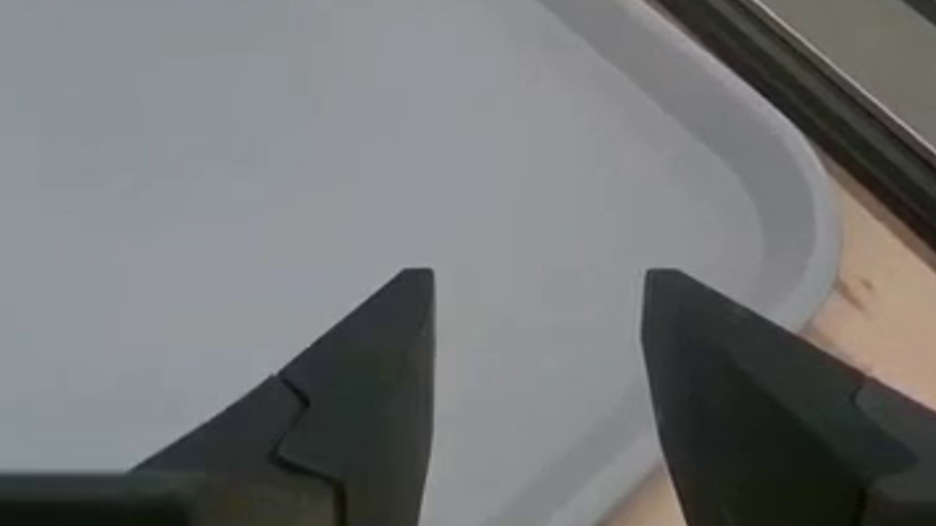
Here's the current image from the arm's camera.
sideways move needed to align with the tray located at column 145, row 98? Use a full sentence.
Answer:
Relative to the jaws, the side-to-side position of the tray located at column 145, row 98 is 13.1cm to the left.
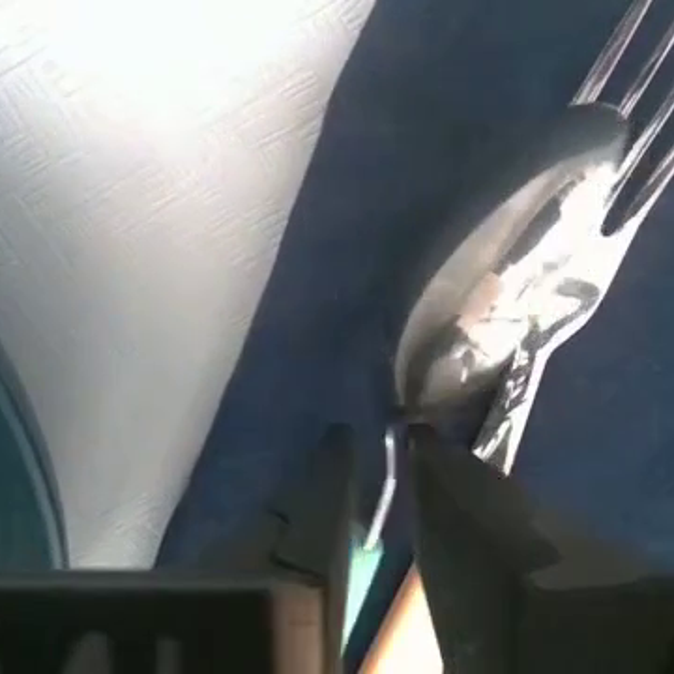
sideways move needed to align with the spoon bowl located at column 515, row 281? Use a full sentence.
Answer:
Relative to the jaws, the side-to-side position of the spoon bowl located at column 515, row 281 is 2.4cm to the right.
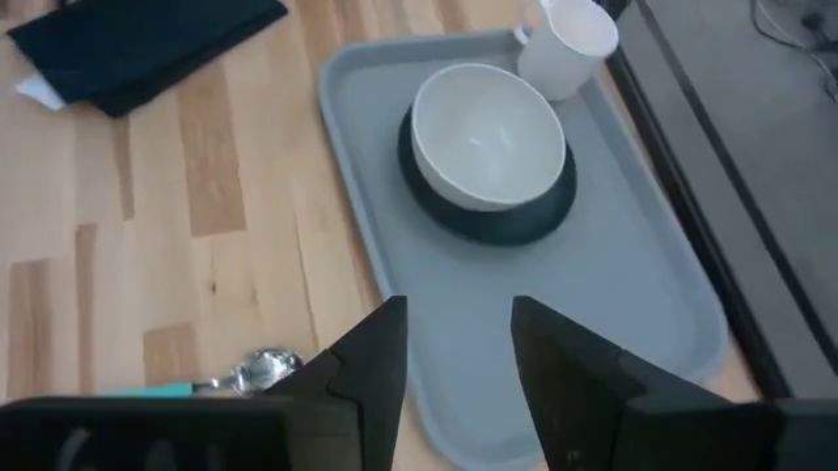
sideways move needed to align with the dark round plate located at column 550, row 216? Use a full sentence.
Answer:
Relative to the jaws, the side-to-side position of the dark round plate located at column 550, row 216 is 12.2cm to the right.
